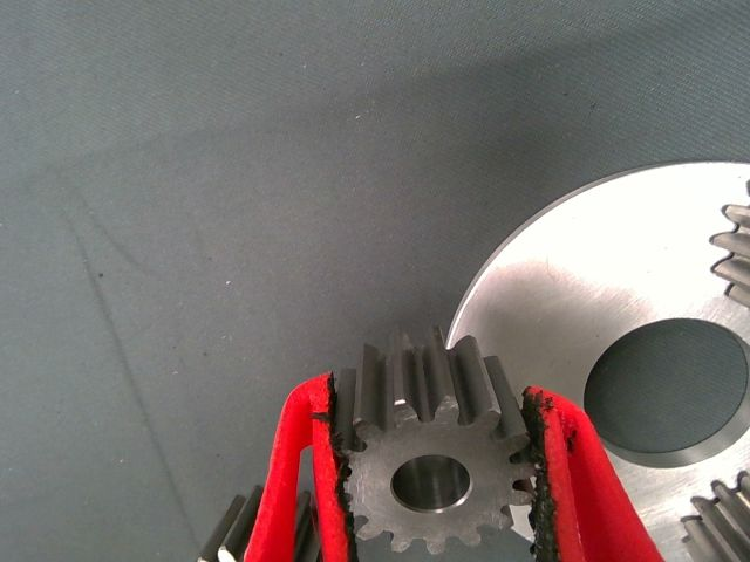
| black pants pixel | No black pants in view. |
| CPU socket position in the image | Not found. |
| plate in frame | 1. |
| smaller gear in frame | 1. |
